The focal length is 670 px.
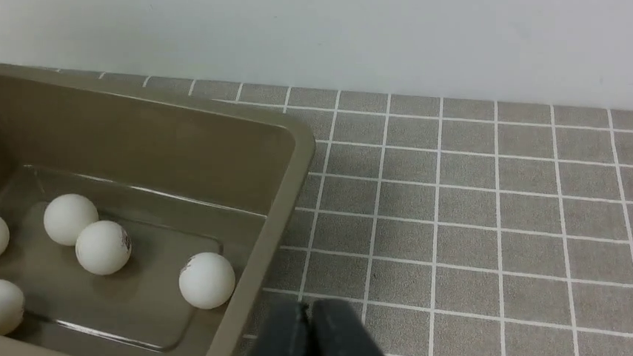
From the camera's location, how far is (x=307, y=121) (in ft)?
2.082

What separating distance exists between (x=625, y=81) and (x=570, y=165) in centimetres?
9.6

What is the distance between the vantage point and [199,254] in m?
0.490

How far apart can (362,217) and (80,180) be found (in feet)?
0.823

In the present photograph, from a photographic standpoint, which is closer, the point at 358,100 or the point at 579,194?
the point at 579,194

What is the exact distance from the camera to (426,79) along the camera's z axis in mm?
637

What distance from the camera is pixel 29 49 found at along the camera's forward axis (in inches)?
26.87

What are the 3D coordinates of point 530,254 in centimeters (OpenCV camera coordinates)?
(16.4, 5.8, 52.4)

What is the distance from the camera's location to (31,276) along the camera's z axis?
52.2 cm

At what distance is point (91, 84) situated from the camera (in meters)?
0.530

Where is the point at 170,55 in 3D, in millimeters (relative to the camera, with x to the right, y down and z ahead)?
(-145, -122, 661)

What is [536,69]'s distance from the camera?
1.999ft

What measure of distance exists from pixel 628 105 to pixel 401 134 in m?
0.207

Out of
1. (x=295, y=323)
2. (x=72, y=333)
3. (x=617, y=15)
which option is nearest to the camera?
(x=295, y=323)

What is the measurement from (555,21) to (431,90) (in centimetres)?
12.6

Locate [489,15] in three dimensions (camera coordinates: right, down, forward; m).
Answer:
(0.145, -0.137, 0.574)

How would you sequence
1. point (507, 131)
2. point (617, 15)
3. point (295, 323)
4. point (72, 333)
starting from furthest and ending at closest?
point (507, 131) → point (617, 15) → point (72, 333) → point (295, 323)

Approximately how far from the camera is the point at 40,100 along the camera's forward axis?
542mm

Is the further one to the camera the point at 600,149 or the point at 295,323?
the point at 600,149

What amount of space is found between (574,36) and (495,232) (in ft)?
0.598

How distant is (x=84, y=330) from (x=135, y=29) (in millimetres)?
299

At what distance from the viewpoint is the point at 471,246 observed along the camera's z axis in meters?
0.532

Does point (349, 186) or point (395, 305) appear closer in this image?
point (395, 305)
